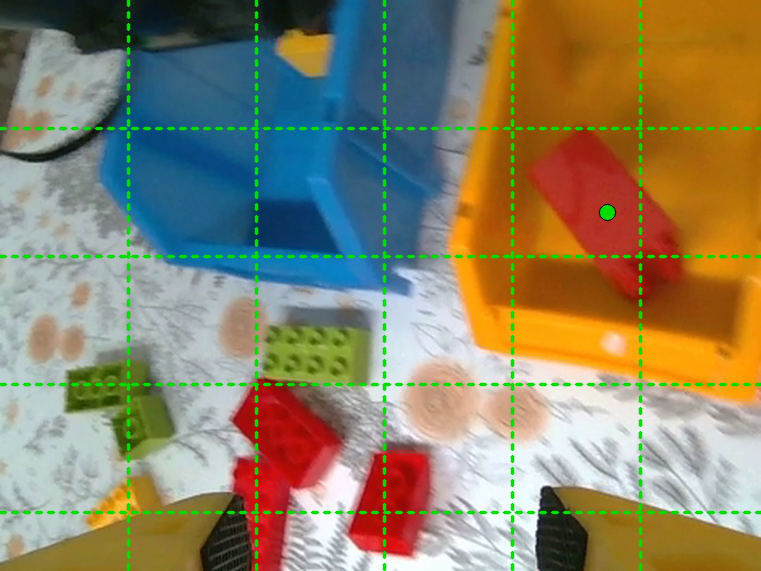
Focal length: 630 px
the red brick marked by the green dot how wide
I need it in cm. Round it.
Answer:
3 cm
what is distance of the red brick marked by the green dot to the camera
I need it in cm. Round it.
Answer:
25 cm
